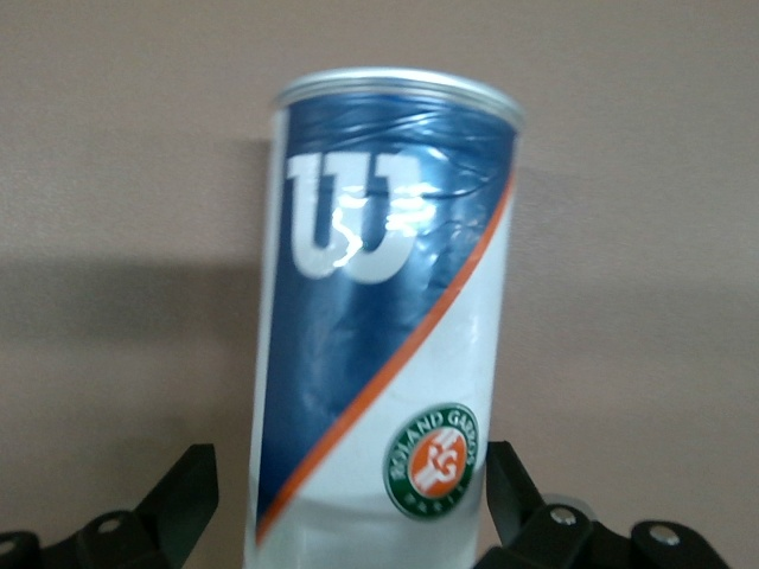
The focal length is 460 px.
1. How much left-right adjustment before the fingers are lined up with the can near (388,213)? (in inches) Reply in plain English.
Maybe 0.5 in to the right.
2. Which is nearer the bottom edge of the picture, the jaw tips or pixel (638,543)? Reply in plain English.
Pixel (638,543) is nearer the bottom of the picture than the jaw tips.
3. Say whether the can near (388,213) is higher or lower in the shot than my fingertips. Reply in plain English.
The can near (388,213) is higher in the shot.
